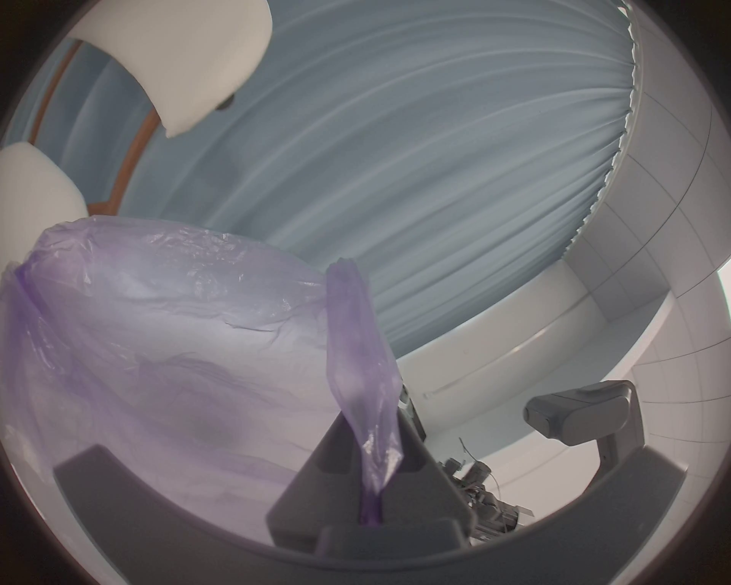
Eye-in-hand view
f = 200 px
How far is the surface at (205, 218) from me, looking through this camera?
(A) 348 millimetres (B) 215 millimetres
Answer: (A)
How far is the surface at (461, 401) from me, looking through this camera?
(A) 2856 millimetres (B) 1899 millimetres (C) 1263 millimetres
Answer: (B)
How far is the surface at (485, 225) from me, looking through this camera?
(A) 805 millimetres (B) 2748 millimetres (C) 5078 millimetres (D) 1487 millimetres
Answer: (A)
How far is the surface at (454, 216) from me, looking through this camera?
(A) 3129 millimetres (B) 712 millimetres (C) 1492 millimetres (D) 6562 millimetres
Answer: (B)
